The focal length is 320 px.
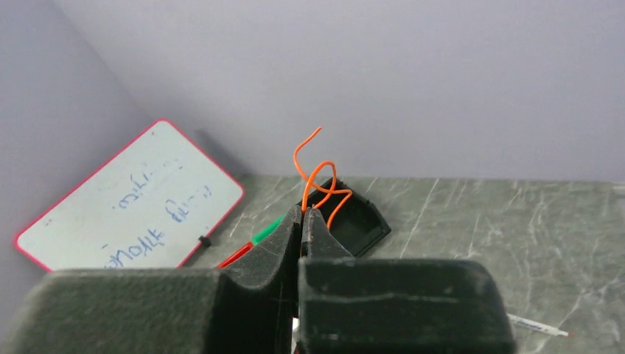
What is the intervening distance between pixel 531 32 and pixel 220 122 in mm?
719

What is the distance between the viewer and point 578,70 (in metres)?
0.510

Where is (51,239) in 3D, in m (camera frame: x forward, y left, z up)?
(0.685, 0.579, -0.138)

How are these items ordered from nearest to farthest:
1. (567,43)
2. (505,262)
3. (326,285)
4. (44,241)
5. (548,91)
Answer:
(326,285), (567,43), (548,91), (505,262), (44,241)

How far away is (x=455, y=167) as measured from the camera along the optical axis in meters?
0.732

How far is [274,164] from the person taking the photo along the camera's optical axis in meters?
0.935

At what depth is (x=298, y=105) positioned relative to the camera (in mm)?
750

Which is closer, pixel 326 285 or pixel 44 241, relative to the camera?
pixel 326 285

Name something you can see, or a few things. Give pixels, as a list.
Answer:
- single orange cable (325, 164)

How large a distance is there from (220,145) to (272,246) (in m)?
0.905

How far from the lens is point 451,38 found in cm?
53.7

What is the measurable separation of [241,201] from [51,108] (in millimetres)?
495

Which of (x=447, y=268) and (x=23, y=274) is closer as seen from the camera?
(x=447, y=268)

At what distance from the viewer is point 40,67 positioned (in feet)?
2.342

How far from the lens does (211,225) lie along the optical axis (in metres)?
0.826

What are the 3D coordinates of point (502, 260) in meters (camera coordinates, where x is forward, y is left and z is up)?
(0.591, -0.343, -0.158)

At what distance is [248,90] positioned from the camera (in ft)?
2.502

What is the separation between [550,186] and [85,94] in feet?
3.630
